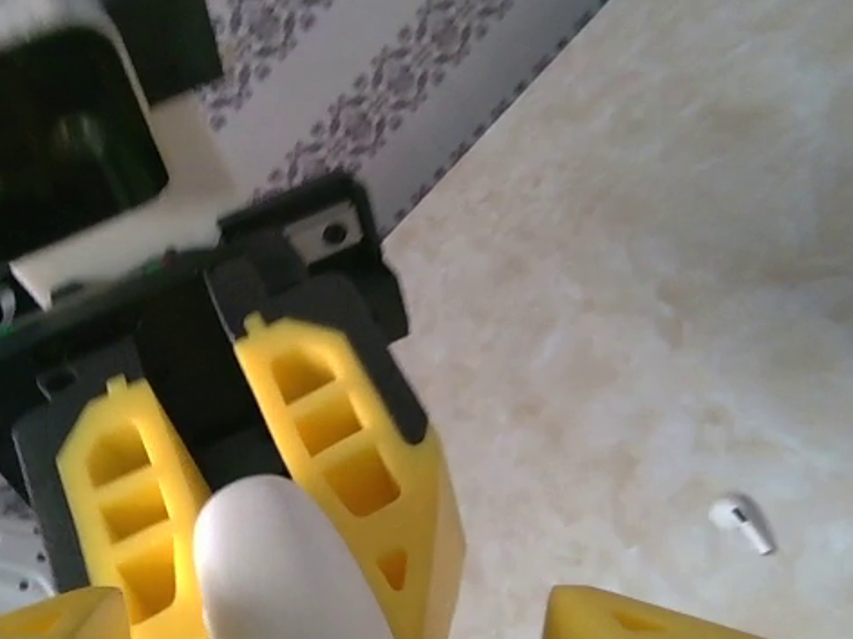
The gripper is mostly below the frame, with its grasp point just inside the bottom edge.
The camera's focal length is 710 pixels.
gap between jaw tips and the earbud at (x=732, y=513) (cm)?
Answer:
32.3 centimetres
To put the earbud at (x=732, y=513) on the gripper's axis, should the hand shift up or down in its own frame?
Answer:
down
